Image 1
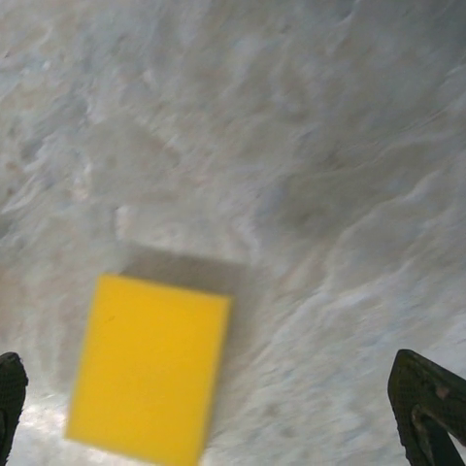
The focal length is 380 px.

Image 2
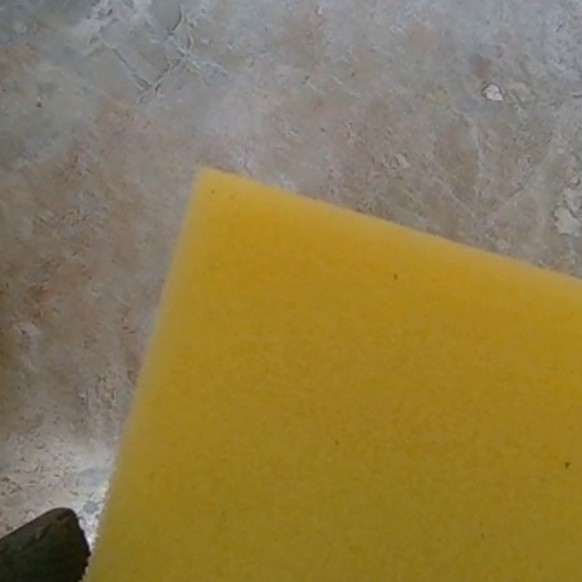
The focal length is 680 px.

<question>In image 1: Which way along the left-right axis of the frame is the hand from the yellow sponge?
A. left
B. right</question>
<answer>B.</answer>
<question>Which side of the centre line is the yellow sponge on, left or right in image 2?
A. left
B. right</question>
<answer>B.</answer>
